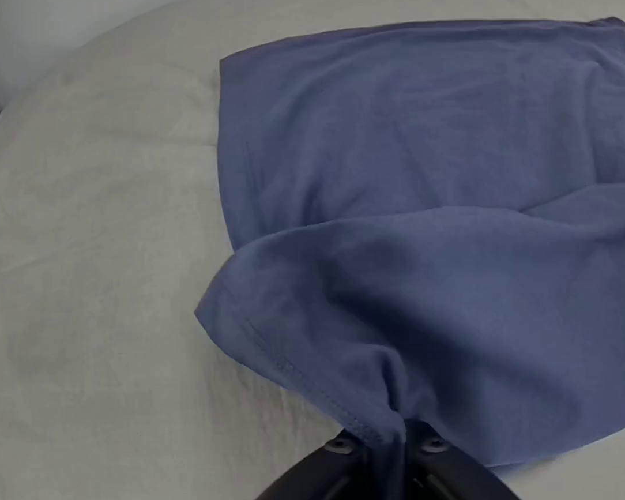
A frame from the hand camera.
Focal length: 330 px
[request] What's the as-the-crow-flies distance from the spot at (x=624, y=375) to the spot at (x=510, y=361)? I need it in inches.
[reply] 2.7 inches
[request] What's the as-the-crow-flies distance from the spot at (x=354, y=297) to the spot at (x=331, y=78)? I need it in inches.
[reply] 7.1 inches
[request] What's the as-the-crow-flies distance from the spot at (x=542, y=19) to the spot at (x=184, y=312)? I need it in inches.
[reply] 19.0 inches
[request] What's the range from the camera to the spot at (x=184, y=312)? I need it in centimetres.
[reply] 15.5 centimetres
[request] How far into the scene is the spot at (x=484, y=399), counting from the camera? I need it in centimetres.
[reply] 10.8 centimetres
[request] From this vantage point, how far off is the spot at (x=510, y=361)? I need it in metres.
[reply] 0.111 metres
